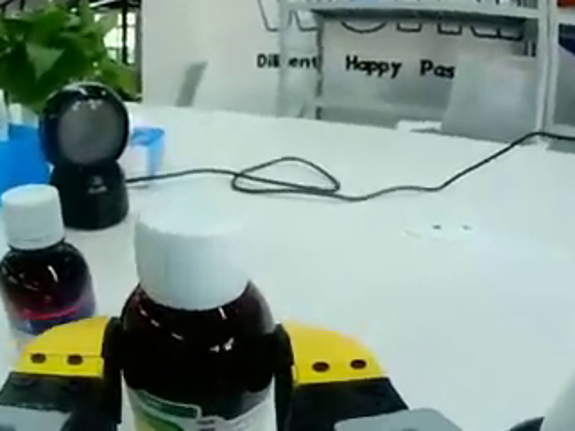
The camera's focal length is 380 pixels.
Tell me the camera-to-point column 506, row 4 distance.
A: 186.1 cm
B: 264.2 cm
A
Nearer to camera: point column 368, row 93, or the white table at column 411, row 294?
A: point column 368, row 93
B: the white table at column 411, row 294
B
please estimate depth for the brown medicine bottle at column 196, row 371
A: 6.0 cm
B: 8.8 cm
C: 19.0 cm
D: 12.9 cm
B
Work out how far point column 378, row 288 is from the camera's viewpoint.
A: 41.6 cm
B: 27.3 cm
B
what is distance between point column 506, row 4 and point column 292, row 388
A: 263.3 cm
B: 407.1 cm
A
